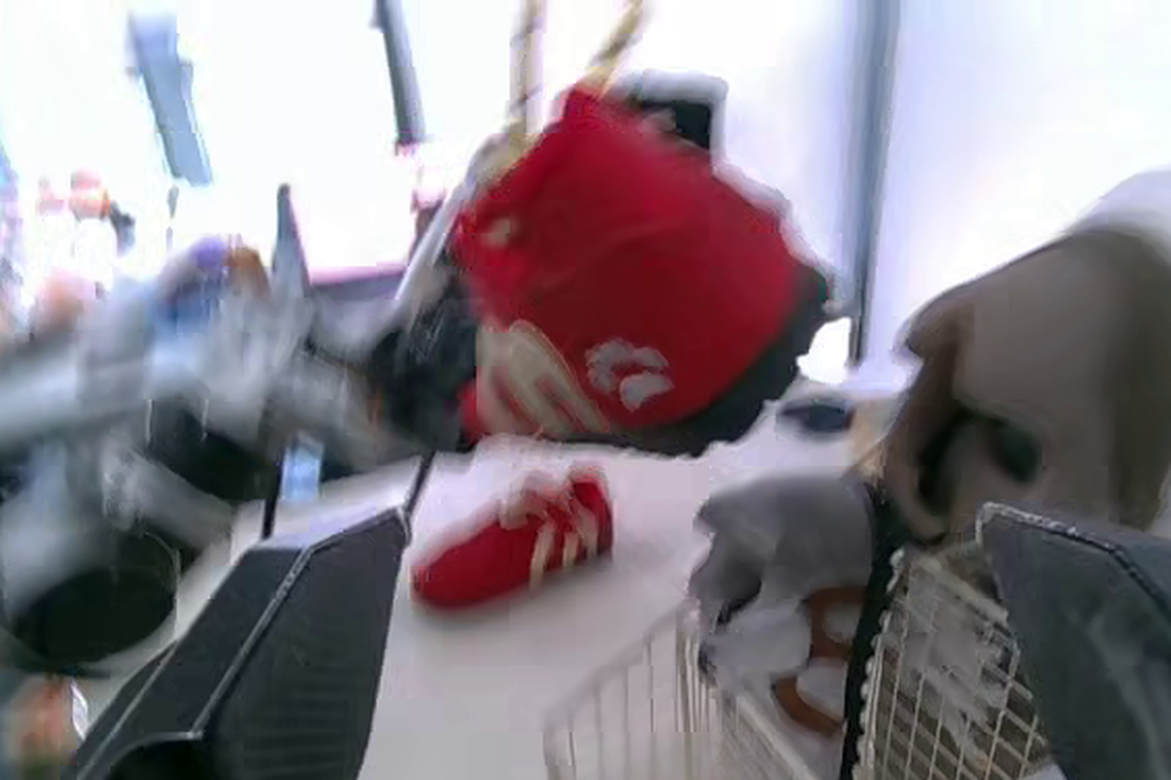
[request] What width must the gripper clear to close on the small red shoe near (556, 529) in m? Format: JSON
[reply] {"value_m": 0.061}
